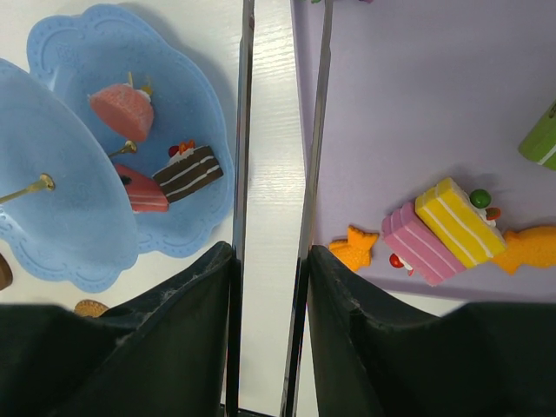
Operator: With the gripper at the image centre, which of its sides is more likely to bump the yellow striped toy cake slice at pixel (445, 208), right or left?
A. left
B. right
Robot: B
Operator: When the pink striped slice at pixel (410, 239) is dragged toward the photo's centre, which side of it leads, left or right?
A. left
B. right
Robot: A
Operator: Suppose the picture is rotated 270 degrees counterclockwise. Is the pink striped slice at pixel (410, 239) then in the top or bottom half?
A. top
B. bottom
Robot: B
